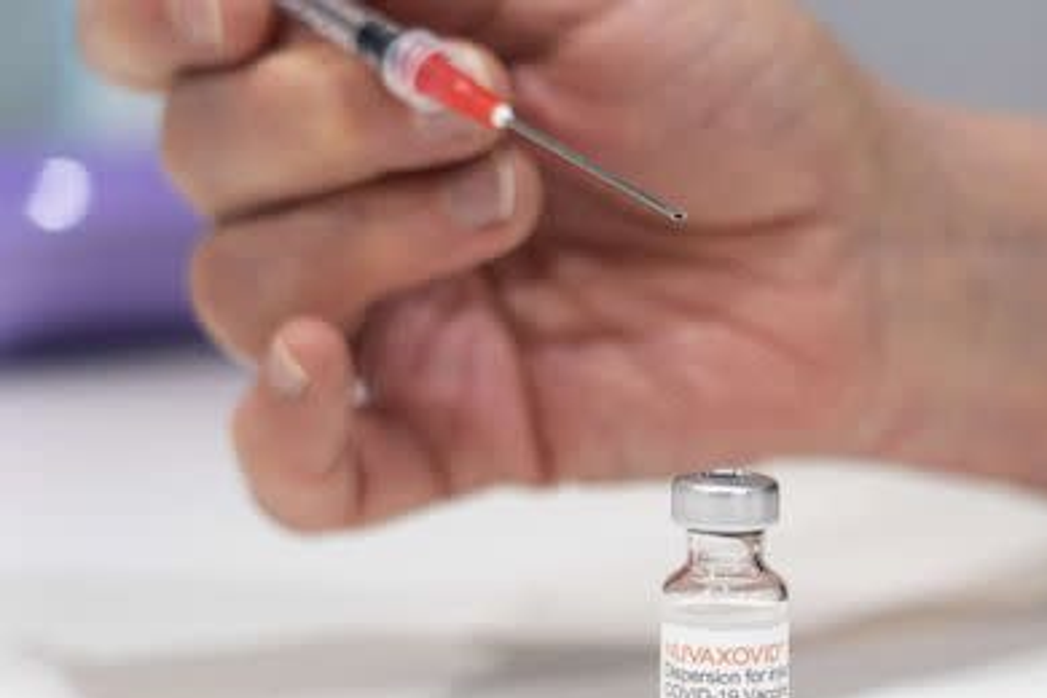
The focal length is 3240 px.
**Question:** Which is closer: the syringe needle at (589,167), the point at (932,328)? Use a full sentence.
**Answer:** Of the syringe needle at (589,167) and the point at (932,328), the lower depth value goes to the syringe needle at (589,167).

**Question:** Which is closer: the vaccine vial at (726,691), the point at (481,189)? Use a full sentence.
**Answer:** Of the vaccine vial at (726,691) and the point at (481,189), the lower depth value goes to the vaccine vial at (726,691).

**Question:** Which is closer: the point at (387,398), the vial cap at (726,503)? Use a full sentence.
**Answer:** Of the point at (387,398) and the vial cap at (726,503), the lower depth value goes to the vial cap at (726,503).

